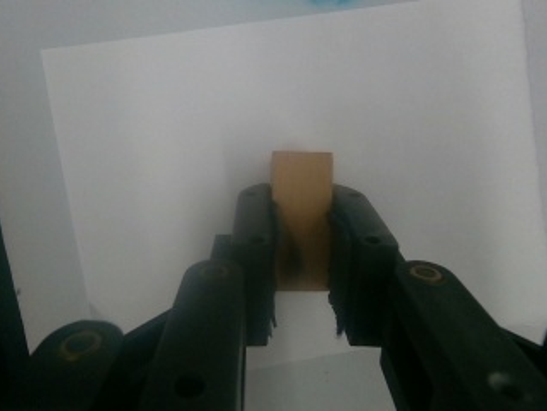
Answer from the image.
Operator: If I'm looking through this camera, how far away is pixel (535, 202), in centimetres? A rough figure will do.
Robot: Approximately 13 centimetres.
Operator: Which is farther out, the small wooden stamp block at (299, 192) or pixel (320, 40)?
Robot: I think pixel (320, 40).
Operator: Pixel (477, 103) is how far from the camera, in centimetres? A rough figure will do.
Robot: I'd estimate 12 centimetres.
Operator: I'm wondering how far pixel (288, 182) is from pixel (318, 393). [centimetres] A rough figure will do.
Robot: 7 centimetres or so.
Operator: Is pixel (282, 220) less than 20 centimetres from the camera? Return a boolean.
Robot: True
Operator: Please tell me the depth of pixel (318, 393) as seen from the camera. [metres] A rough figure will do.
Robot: Around 0.12 metres.
